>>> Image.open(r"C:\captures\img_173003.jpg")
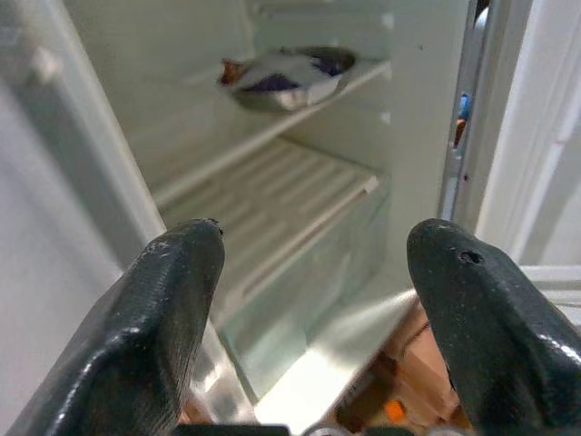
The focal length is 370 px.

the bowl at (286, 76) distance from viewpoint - 400 millimetres
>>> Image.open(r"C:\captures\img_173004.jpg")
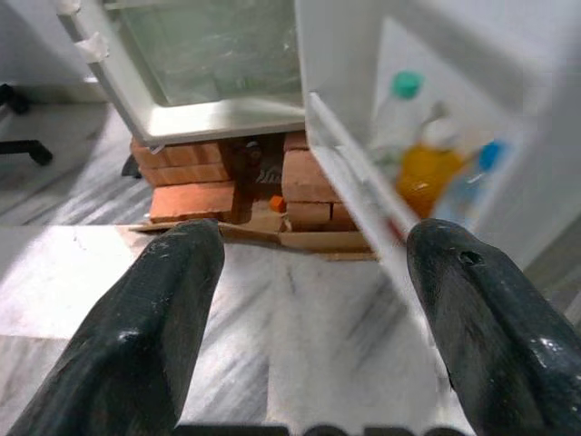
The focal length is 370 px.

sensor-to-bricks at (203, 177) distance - 923 millimetres
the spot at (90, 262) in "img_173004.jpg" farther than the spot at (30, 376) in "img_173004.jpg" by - 144 millimetres
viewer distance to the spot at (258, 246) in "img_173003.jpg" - 483 millimetres
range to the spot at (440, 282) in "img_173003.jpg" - 84 millimetres
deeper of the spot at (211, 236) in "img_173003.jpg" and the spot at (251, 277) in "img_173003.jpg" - The spot at (251, 277) in "img_173003.jpg"
